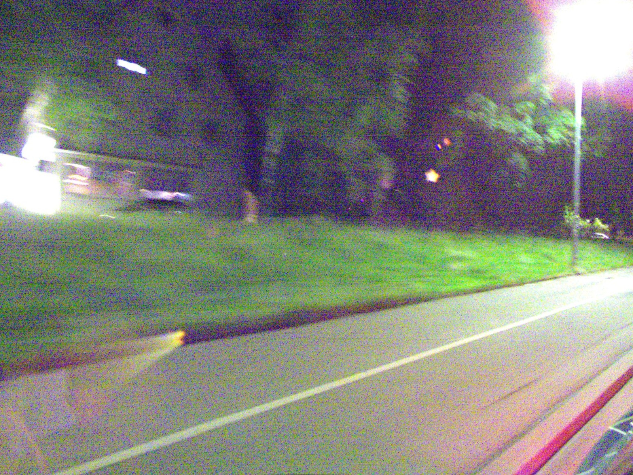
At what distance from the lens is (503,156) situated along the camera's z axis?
1955cm

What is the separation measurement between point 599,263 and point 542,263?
459cm

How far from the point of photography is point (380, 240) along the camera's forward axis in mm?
11810

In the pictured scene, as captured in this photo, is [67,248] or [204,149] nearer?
[67,248]

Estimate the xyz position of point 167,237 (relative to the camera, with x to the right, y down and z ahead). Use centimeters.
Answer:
(-299, 0, 781)

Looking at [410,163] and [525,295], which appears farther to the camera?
[410,163]

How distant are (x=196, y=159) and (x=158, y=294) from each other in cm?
1703

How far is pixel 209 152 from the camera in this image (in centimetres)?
2158

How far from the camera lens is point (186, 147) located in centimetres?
2074

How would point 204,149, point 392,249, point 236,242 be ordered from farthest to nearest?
point 204,149
point 392,249
point 236,242

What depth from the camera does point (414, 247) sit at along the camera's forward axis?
11.3 m

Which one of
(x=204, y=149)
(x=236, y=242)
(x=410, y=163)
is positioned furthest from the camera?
(x=204, y=149)

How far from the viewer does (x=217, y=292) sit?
606 centimetres

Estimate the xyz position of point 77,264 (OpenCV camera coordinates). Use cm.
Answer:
(-356, 38, 575)

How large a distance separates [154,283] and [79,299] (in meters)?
1.03

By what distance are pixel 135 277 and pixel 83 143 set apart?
14816 mm

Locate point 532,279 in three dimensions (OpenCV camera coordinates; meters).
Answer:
(6.07, 1.13, 11.24)

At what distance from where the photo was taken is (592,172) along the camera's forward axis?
29859 millimetres

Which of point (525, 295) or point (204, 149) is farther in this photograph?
point (204, 149)

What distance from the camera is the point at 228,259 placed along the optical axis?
7.56 metres

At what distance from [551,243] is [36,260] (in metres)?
19.7

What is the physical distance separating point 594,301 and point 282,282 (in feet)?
22.0

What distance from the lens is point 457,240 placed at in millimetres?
15418
